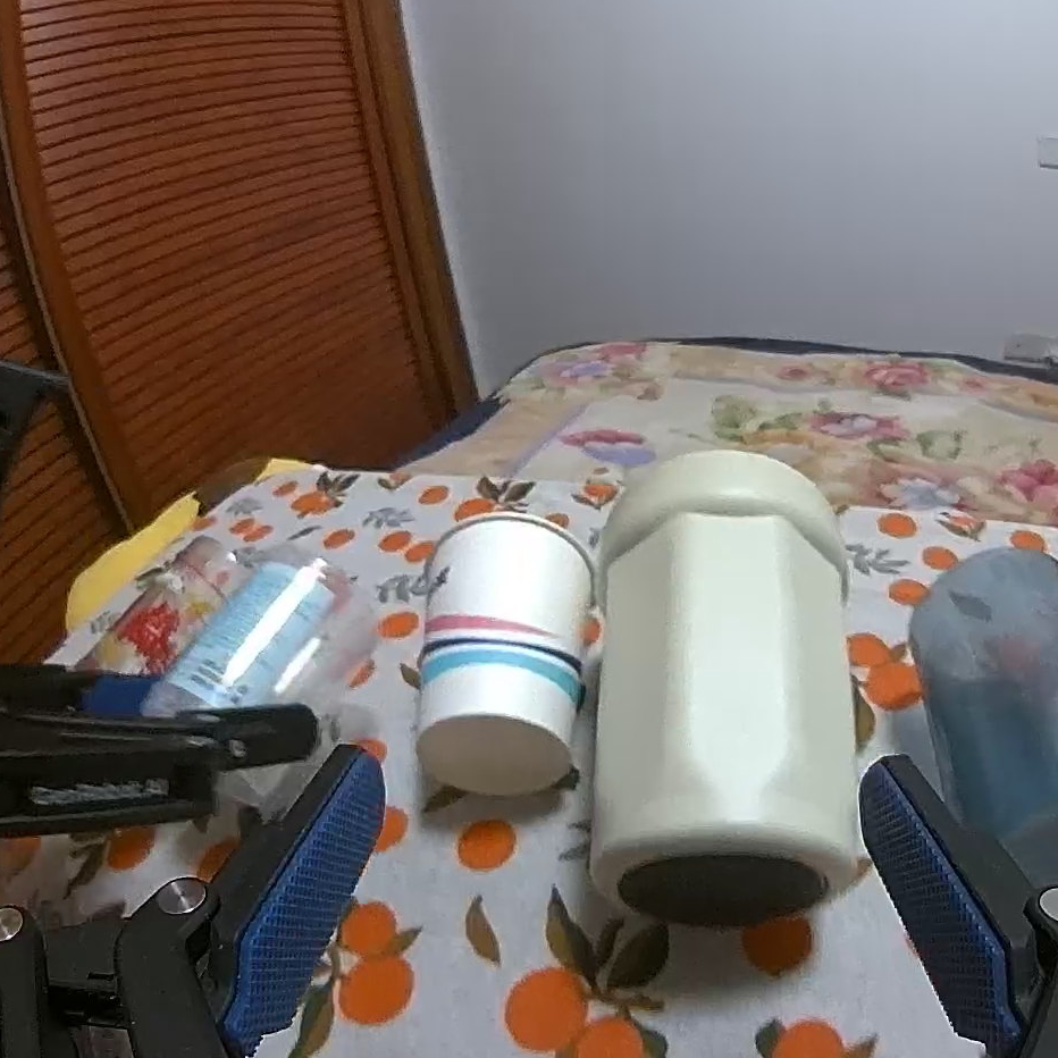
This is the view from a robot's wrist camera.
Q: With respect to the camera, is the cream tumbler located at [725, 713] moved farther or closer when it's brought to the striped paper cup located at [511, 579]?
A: farther
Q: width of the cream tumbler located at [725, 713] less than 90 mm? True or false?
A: true
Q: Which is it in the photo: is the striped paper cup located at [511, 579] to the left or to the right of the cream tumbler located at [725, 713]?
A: left
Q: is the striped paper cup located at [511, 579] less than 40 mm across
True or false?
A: false
